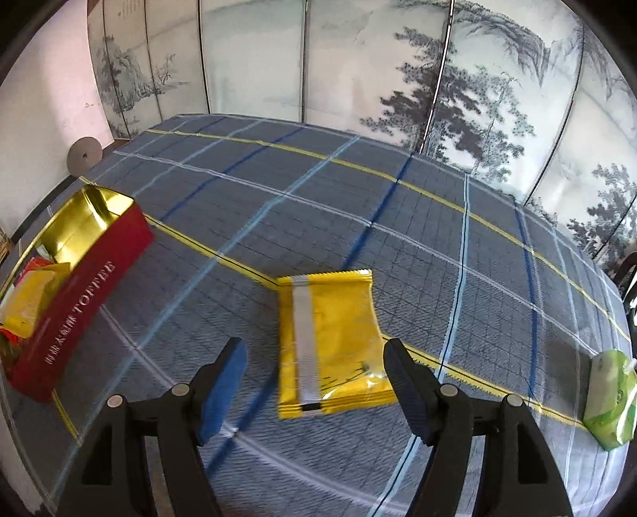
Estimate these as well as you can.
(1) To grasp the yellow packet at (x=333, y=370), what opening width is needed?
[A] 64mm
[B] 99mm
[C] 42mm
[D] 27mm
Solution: A
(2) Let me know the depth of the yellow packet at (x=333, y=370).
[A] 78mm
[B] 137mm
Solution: B
